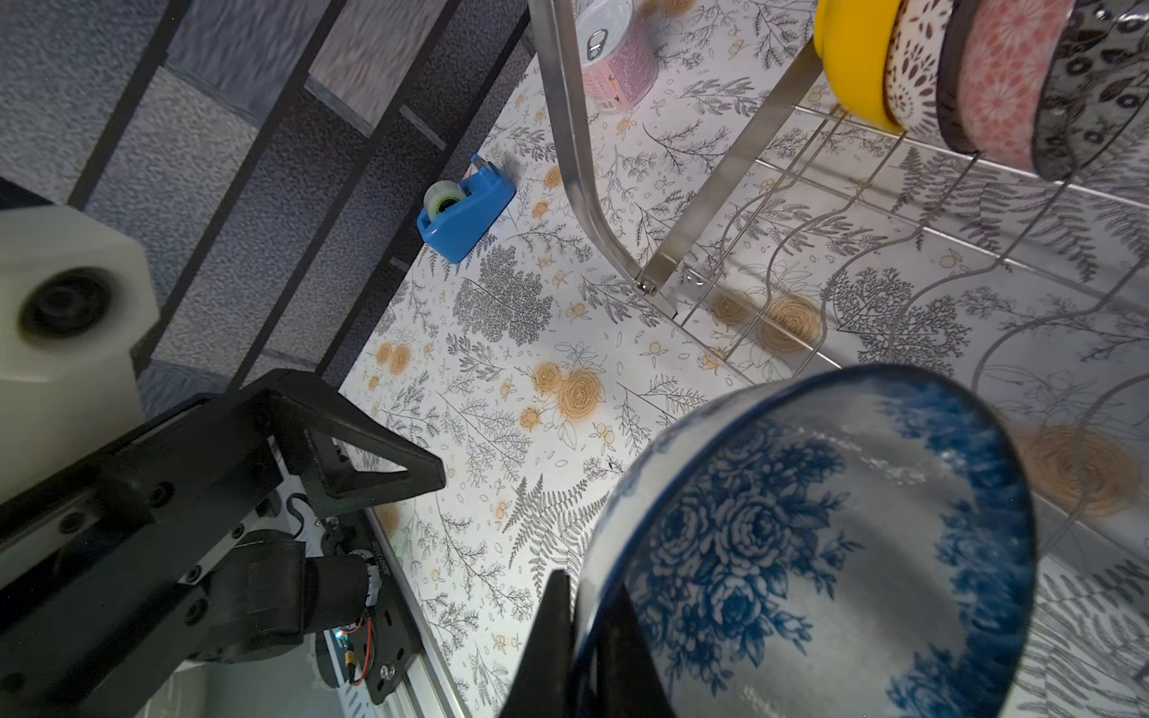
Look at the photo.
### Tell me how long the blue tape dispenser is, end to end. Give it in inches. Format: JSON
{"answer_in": 4.5}

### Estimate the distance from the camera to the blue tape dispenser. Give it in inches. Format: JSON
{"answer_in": 18.3}

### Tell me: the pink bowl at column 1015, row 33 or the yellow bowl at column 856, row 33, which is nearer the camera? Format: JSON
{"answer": "pink bowl"}

